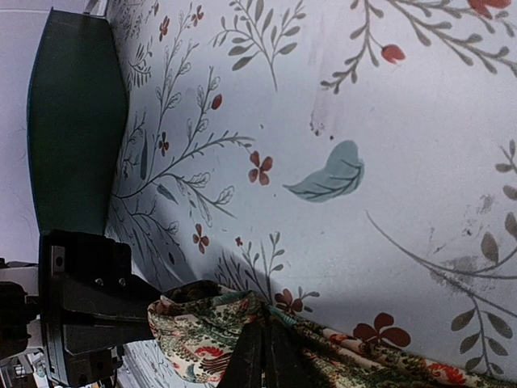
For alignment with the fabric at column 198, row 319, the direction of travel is left.
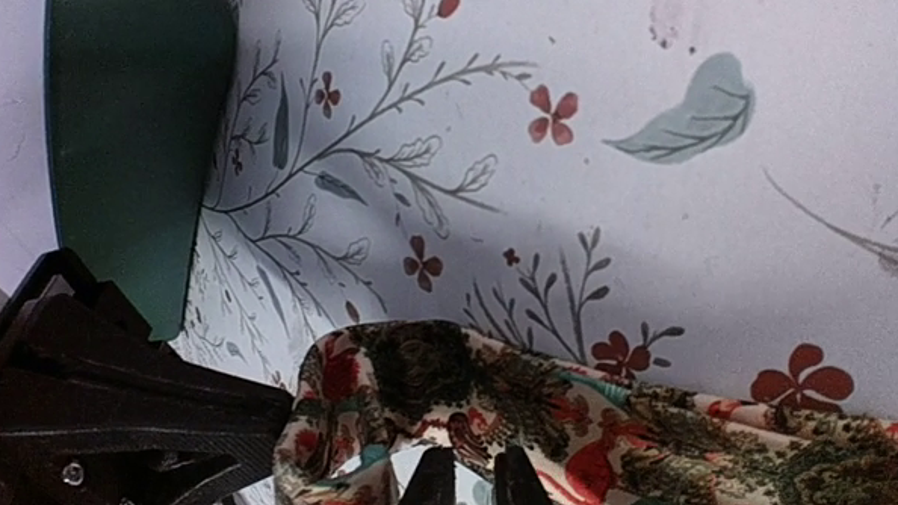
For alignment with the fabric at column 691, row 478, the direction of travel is right.
